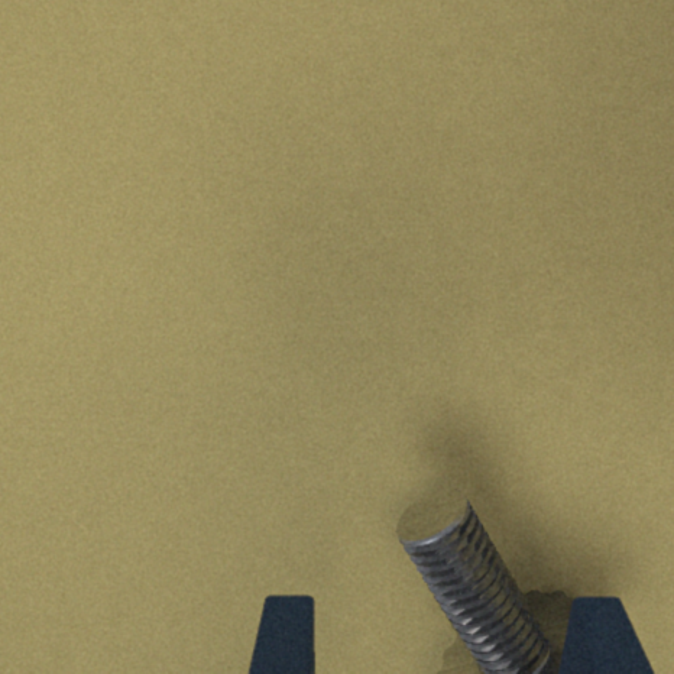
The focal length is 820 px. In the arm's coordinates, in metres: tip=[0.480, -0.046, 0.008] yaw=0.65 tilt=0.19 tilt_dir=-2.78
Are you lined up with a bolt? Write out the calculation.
Bolt: pixel (480, 592)
Where the gripper would land: (463, 437)
Error right in the image ~ 0.006 m
Error up in the image ~ -0.018 m
Image right, in the arm's axes = (cos(yaw), sin(yaw)) = (cos(0.65), sin(0.65)) = (0.796, 0.605)
Image up, in the arm's axes = (-sin(yaw), cos(yaw)) = (-0.605, 0.796)
Move = error right * image right + error up * image up = 0.006 * (0.796, 0.605) + (-0.018) * (-0.605, 0.796) = (0.016, -0.011) m
Goal = tip + move = (0.480, -0.046) + (0.016, -0.011) = (0.496, -0.057) m
Length of the move = sqrt(0.016**2 + (-0.011)**2) = 0.019 m
Lined up (within 0.02 m)? 0.019 < 0.02, so yes
